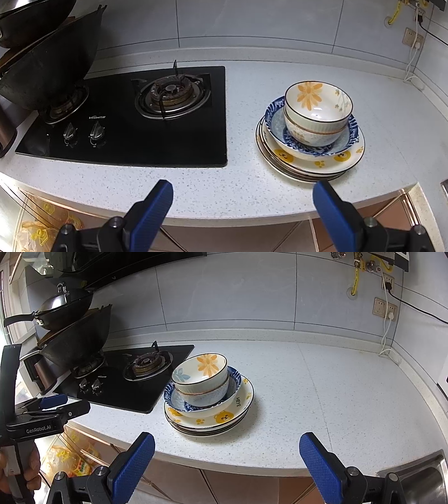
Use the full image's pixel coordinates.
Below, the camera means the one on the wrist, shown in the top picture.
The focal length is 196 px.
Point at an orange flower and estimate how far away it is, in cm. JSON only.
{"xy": [310, 95], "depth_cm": 34.3}
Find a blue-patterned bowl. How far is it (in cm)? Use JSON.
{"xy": [279, 128], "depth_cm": 34.9}
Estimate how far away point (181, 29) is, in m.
0.575
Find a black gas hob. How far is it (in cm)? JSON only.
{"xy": [132, 132], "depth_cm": 37.1}
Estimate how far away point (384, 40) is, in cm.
62.8
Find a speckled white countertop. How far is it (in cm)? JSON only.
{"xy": [390, 135], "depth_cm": 41.5}
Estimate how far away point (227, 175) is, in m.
0.319
